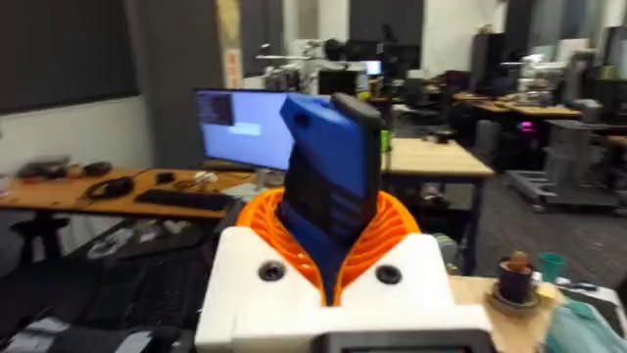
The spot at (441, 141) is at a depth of 9.5 ft.
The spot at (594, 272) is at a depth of 8.4 ft.
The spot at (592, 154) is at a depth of 12.2 ft.
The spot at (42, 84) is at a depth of 6.7 ft.
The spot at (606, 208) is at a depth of 11.5 ft.
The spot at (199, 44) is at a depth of 9.0 ft.
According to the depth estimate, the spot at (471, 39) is 20.2 ft from the camera.
